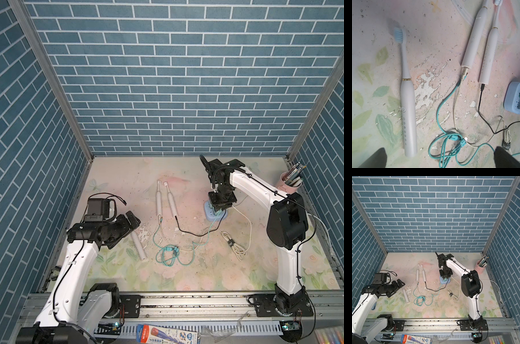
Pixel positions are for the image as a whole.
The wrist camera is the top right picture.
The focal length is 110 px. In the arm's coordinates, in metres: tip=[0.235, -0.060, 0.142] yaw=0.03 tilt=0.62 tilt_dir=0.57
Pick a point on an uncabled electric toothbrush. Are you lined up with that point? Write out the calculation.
Uncabled electric toothbrush: at (408, 117)
Spot straight below the gripper: (405, 108)
Gap right in the image ≈ 0.003 m
Gap up in the image ≈ -0.017 m
Image right, in the arm's axes = (cos(yaw), sin(yaw)) = (cos(0.03), sin(0.03)) = (1.000, 0.030)
Image up, in the arm's axes = (-sin(yaw), cos(yaw)) = (-0.030, 1.000)
Move = gap right × image right + gap up × image up = 0.003 × (1.000, 0.030) + (-0.017) × (-0.030, 1.000) = (0.004, -0.017) m
New position = tip + move = (0.235, -0.060) + (0.004, -0.017) = (0.239, -0.077) m
Distance to move = √(0.004² + (-0.017)²) = 0.017 m
Lined up (within 0.02 m)? 0.017 < 0.02, so yes
